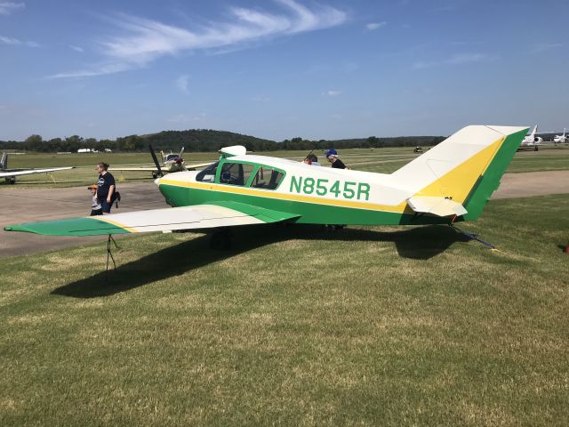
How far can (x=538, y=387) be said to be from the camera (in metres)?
3.50

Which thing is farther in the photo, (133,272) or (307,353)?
(133,272)

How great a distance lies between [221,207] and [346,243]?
2915 millimetres

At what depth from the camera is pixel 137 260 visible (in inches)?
325

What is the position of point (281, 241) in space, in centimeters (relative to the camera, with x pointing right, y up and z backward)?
(-7, -66, -934)

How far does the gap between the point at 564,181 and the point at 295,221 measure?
756 inches

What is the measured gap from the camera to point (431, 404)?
331 centimetres

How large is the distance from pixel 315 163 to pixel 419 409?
10.4m

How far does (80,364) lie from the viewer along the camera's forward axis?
411 centimetres

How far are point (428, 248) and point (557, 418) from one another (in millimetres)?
5011

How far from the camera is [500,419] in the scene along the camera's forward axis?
3.12 m

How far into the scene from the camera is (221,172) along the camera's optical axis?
946 centimetres

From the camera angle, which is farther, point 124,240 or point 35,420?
point 124,240

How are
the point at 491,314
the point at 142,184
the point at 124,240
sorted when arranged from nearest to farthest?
the point at 491,314
the point at 124,240
the point at 142,184

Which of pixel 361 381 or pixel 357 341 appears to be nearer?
pixel 361 381

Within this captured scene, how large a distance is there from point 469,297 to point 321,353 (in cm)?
263

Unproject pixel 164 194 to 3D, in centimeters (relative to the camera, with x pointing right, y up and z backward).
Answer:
(-308, 49, -1009)

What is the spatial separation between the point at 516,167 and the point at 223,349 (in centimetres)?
3292

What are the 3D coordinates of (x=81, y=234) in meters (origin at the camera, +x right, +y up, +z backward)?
(-3.07, -0.32, -5.96)

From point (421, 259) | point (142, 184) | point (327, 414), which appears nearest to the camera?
point (327, 414)

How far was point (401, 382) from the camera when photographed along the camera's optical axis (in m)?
3.64

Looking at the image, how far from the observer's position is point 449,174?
25.3 ft

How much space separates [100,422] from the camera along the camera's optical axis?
3.25m
